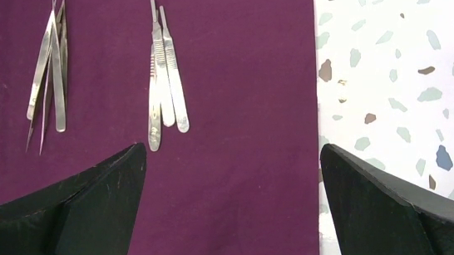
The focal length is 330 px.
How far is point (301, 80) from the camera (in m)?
0.295
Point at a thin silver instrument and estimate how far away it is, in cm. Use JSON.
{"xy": [176, 89], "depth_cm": 30.7}
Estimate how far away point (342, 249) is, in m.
0.121
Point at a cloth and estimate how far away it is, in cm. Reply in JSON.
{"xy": [230, 198], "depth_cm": 29.4}
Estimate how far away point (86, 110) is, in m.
0.317
